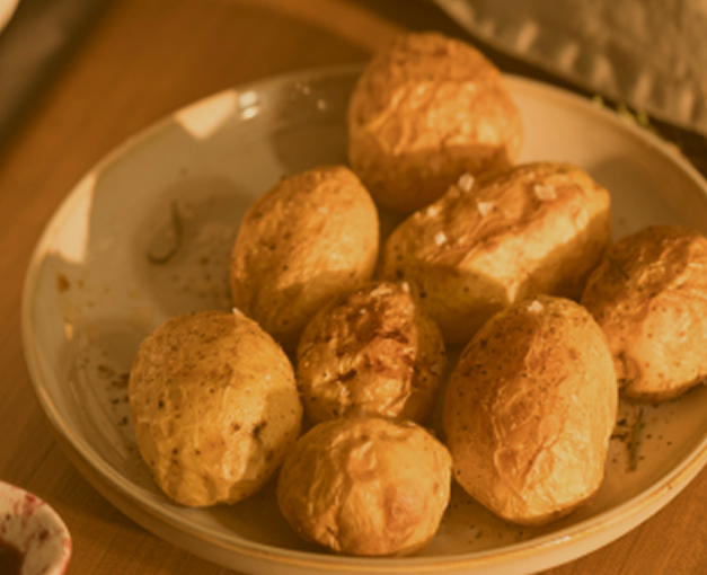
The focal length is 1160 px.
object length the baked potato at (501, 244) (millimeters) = 70
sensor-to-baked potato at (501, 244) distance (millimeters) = 336
